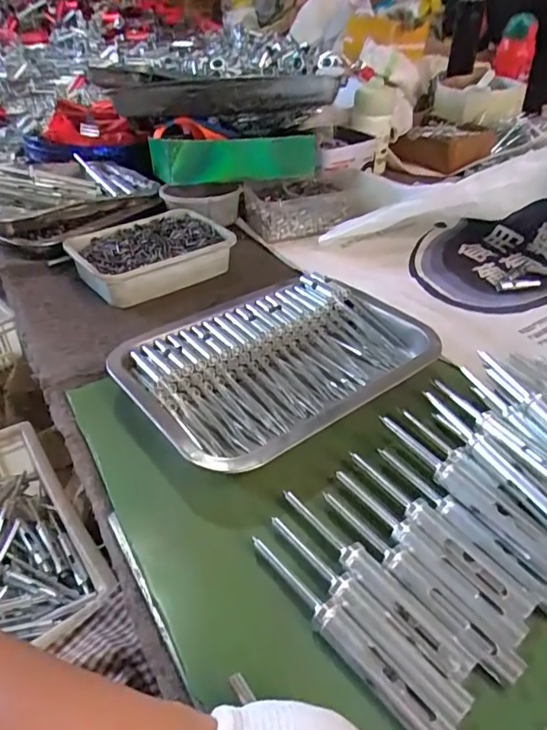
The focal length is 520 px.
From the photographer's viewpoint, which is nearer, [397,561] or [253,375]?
[397,561]

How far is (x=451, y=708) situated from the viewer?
0.832 ft

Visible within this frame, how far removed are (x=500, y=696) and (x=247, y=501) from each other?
18.1cm

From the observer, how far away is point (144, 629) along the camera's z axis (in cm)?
30.3

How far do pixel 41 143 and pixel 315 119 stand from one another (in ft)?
1.483

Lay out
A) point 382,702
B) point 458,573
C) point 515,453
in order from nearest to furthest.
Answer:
1. point 382,702
2. point 458,573
3. point 515,453

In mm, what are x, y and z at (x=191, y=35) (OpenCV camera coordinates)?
(-263, -1059, 1661)

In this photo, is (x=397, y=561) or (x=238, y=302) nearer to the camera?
(x=397, y=561)

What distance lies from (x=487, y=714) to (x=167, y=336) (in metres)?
0.346

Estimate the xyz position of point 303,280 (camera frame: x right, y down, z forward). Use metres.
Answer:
(0.031, -0.088, 0.536)

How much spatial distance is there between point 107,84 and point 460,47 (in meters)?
0.967

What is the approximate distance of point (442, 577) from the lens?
1.009 ft

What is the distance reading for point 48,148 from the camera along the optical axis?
2.660 feet

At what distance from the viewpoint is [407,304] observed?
0.573m

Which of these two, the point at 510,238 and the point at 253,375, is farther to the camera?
the point at 510,238

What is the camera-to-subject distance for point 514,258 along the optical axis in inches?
25.79

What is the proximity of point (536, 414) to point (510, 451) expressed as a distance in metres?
0.037

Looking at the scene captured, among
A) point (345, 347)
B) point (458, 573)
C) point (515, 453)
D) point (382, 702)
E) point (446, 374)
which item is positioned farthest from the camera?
point (345, 347)

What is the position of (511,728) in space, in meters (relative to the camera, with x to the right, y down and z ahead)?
(0.121, 0.185, 0.263)

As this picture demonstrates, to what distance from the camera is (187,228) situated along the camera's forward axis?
641 millimetres

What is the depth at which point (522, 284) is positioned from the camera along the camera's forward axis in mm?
604

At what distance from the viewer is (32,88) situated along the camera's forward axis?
1086 mm
